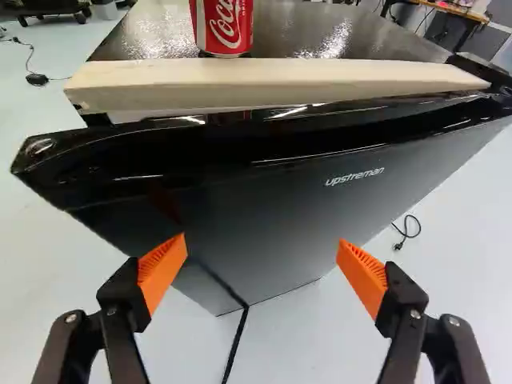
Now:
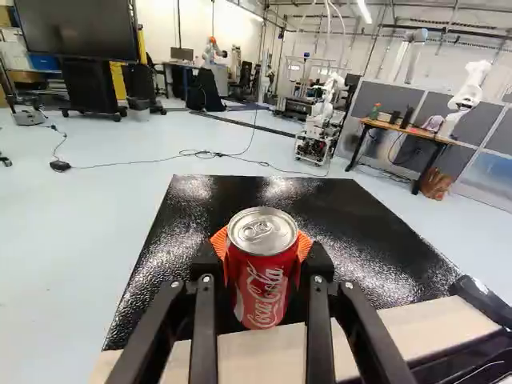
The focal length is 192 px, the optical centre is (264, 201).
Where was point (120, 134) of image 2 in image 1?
[90, 37]
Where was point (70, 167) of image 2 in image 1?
[47, 79]
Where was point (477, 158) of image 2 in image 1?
[510, 42]
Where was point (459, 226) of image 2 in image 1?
hidden
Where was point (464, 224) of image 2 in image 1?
hidden
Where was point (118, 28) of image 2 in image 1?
out of view
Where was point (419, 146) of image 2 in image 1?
[447, 28]
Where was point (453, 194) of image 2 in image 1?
hidden
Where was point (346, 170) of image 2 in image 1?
hidden
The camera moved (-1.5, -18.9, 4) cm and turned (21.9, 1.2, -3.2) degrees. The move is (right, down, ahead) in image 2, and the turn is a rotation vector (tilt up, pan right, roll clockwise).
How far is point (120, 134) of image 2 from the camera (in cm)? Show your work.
In image 1: (90, 37)
Lens distortion: too large to triangulate
Depth by eye ≈ 280.1 cm
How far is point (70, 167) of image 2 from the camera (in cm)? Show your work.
In image 1: (47, 79)
Lens distortion: too large to triangulate
Depth by eye ≈ 183.6 cm
